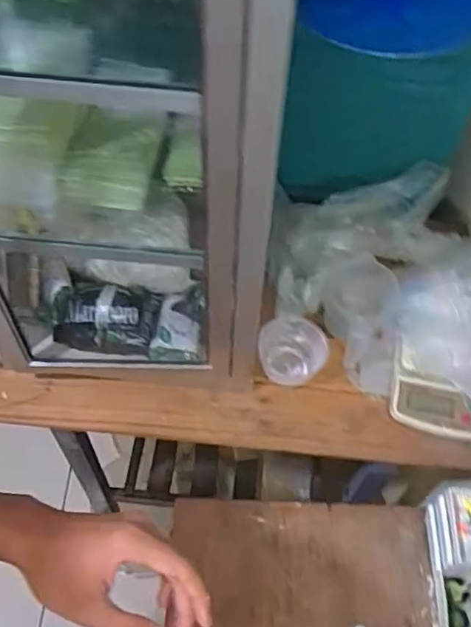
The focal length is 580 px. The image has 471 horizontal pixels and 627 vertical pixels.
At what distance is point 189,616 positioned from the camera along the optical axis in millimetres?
456

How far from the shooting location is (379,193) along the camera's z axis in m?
0.905

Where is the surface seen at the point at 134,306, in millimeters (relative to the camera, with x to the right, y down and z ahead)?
(-136, -11, 782)

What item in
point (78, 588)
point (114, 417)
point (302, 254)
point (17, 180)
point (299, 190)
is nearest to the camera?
point (78, 588)

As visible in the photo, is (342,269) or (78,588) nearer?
(78,588)

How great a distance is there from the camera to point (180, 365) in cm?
78.0

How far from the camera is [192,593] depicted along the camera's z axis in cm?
43.4

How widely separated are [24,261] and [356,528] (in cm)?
57.9

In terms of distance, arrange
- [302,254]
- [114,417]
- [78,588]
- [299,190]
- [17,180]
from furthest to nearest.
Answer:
[299,190] > [302,254] > [114,417] > [17,180] > [78,588]

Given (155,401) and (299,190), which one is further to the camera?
(299,190)

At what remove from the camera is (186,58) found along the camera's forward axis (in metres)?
0.755

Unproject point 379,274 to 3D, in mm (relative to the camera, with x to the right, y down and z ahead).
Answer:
(221, -61, 882)

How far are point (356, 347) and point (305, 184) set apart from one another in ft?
1.115

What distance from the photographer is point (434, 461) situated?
0.788 m

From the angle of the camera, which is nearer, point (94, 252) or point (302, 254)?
point (94, 252)

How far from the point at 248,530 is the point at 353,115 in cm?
61.7

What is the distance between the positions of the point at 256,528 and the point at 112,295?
375mm

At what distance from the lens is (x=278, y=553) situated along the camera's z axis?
78.7cm

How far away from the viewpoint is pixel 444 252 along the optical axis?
2.929 ft

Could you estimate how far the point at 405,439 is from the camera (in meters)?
0.794

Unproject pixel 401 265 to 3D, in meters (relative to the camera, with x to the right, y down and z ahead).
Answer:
(0.271, -0.079, 0.934)

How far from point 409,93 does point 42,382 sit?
66.3cm

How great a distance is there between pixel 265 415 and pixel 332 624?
0.887ft
